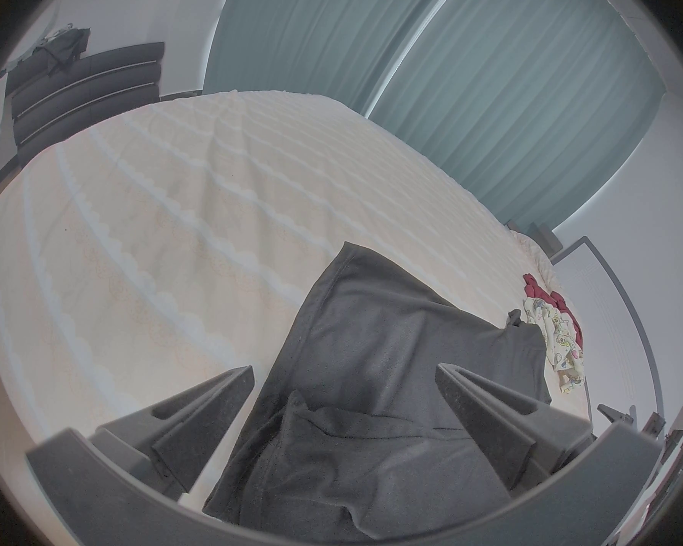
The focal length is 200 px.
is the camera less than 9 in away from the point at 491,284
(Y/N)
N.

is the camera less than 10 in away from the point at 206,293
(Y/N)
Y.

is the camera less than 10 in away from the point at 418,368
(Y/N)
Y.

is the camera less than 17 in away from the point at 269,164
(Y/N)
Y.

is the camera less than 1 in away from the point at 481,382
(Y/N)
N.

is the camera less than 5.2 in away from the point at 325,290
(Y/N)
N.

